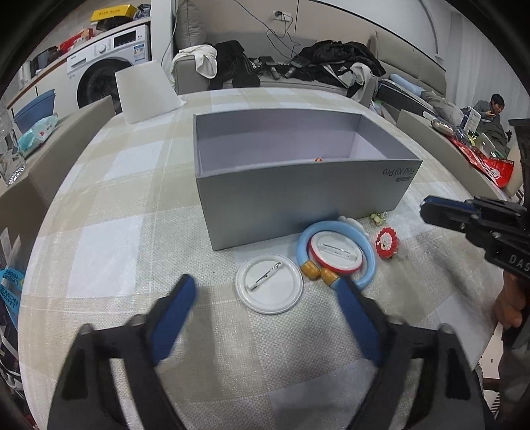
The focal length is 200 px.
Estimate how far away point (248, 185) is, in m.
0.104
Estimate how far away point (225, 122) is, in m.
0.162
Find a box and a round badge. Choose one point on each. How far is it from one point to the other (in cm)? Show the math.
Box: pixel (262, 184), depth: about 10.7 cm
Round badge: pixel (269, 284), depth: about 12.6 cm
Difference in the image plane: about 5.9 cm
Depth difference = 12.6 - 10.7 = 1.9 cm
Straight-line distance = sqrt(difference in the image plane^2 + depth difference^2) = sqrt(5.9^2 + 1.9^2) = 6.2 cm
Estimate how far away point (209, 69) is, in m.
0.805
